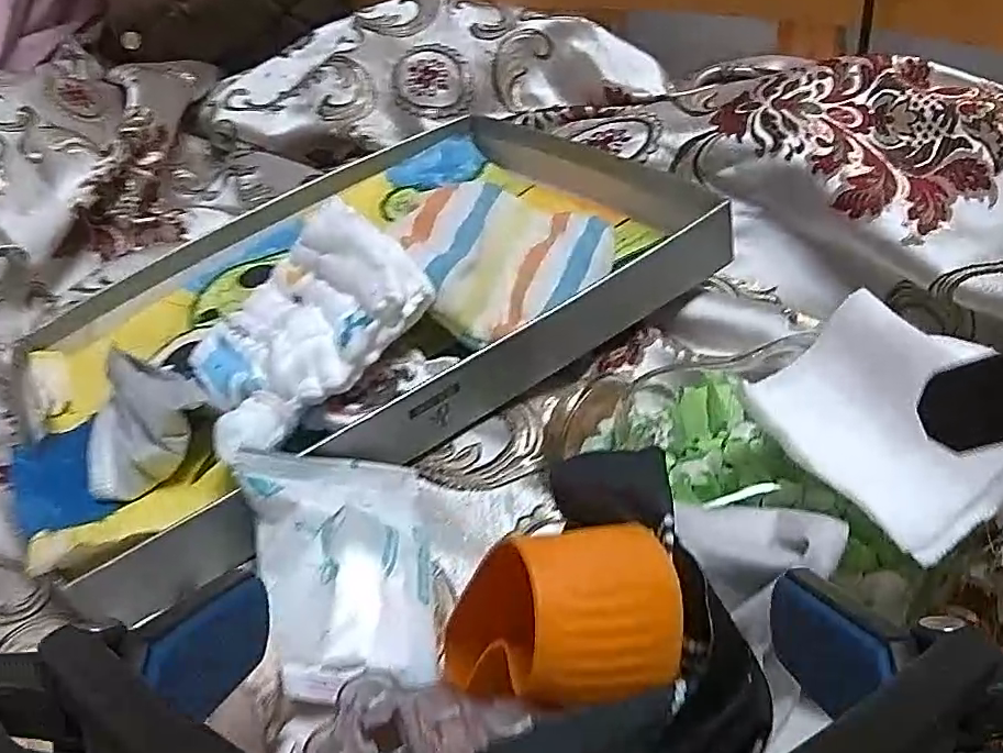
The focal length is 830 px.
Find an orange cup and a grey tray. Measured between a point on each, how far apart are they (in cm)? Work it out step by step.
Orange cup: at (575, 618), depth ≈ 18.5 cm
Grey tray: at (141, 587), depth ≈ 28.4 cm
Offset in the image plane ≈ 16.0 cm
Depth offset = 28.4 - 18.5 = 9.9 cm
Distance = √(offset in the image plane² + depth offset²) = √(16.0² + 9.9²) = 18.8 cm
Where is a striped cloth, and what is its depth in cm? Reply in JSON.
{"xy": [501, 261], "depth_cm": 41.2}
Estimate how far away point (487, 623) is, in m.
0.225
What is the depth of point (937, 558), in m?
0.195
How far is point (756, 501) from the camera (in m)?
0.238
